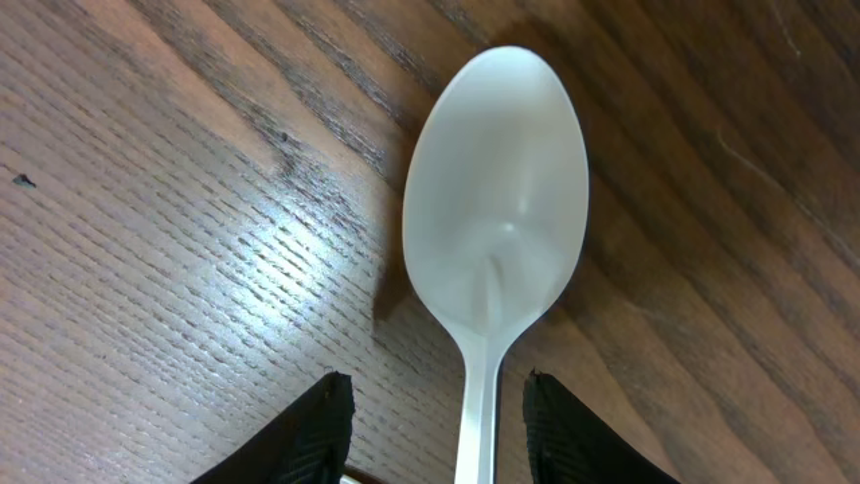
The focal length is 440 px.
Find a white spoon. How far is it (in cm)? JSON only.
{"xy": [497, 183], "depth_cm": 9.3}
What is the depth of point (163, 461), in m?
0.127
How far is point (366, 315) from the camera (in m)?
0.110
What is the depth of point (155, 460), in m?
0.127
